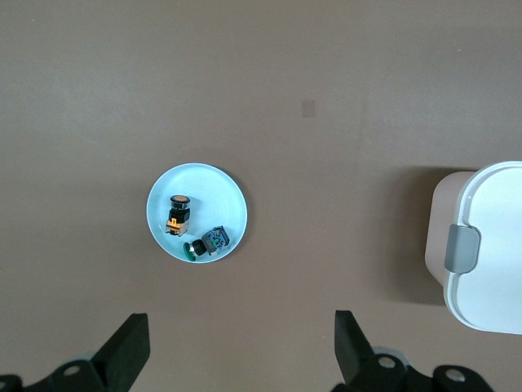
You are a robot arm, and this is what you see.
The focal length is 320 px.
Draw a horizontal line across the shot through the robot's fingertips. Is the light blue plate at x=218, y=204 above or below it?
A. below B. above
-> B
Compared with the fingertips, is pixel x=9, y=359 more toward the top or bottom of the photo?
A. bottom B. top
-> A
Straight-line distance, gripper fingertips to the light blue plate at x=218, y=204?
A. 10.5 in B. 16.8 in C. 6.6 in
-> B
